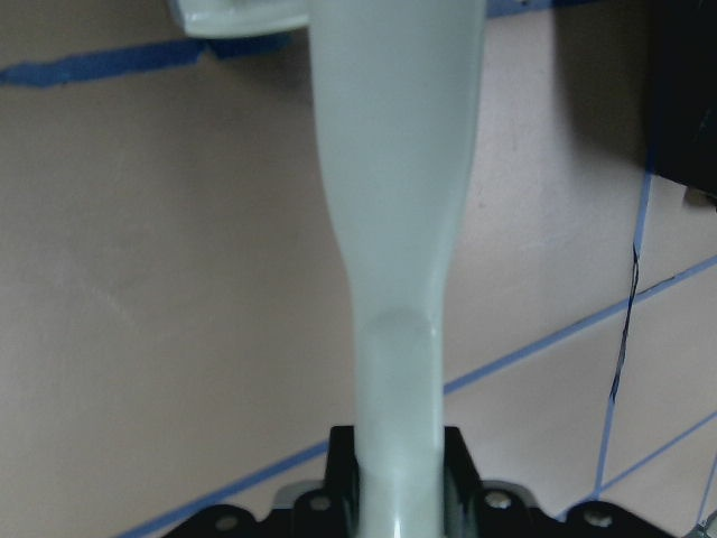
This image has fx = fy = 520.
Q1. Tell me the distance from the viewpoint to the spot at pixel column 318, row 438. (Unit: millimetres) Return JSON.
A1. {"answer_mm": 327}

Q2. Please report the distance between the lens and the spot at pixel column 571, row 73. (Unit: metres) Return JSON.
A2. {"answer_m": 0.31}

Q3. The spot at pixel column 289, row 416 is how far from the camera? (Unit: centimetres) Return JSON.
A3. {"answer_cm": 31}

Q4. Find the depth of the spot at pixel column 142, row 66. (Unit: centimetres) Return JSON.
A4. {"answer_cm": 21}

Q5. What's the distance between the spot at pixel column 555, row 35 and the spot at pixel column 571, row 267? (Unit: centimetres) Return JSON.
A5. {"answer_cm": 16}

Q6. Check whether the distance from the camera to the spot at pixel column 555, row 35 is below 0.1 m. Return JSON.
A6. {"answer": false}

